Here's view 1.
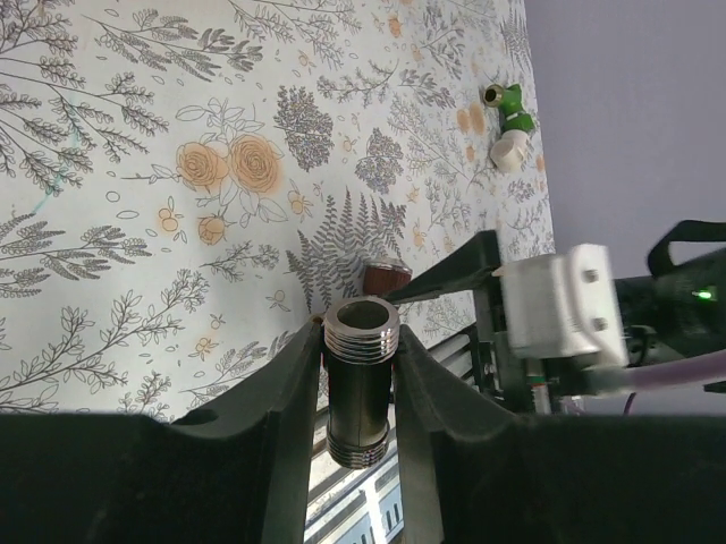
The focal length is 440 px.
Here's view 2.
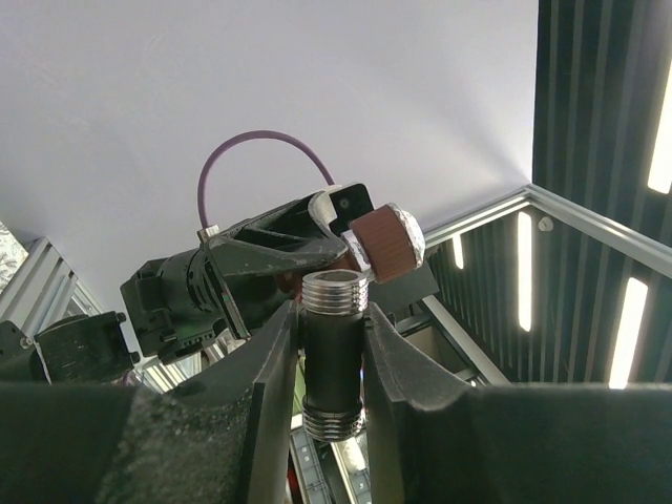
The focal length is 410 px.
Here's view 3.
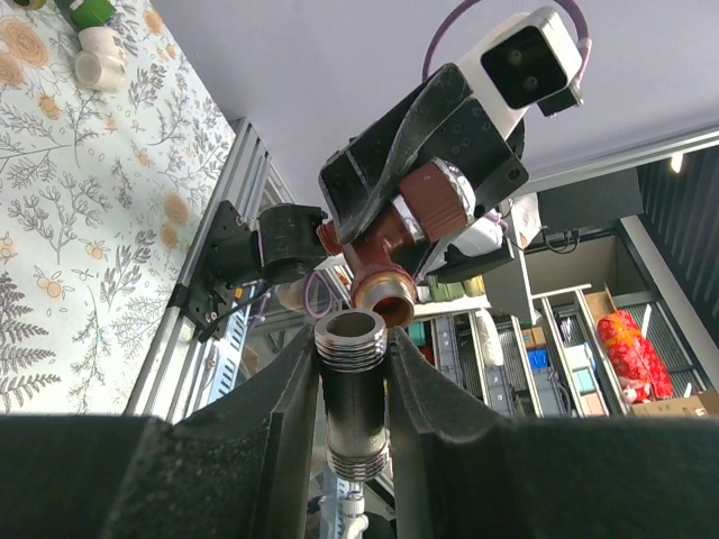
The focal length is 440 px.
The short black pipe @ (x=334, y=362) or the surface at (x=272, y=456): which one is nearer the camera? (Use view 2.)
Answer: The surface at (x=272, y=456) sits closer.
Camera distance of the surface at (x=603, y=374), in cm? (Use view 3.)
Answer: Depth: 371.8 centimetres.
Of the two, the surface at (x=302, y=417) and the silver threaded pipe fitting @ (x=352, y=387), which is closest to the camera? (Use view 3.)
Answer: The surface at (x=302, y=417), it seems.
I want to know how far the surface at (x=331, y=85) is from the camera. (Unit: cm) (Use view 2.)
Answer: Depth: 68.3 centimetres.
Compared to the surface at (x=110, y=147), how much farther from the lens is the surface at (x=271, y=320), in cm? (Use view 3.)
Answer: by 23.8 centimetres
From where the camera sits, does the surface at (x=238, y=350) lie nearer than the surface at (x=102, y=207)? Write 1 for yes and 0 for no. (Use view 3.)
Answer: 0
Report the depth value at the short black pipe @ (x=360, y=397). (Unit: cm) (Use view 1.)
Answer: 12.3 centimetres.
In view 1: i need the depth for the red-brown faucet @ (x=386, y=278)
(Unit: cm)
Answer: Estimated at 34.5 centimetres.
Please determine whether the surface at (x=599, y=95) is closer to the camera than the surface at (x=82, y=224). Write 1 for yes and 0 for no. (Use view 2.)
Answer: 0
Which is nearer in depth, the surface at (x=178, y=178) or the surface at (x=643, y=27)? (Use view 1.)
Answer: Closer: the surface at (x=178, y=178)
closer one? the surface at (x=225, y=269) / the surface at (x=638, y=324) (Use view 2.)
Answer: Looks like the surface at (x=225, y=269).
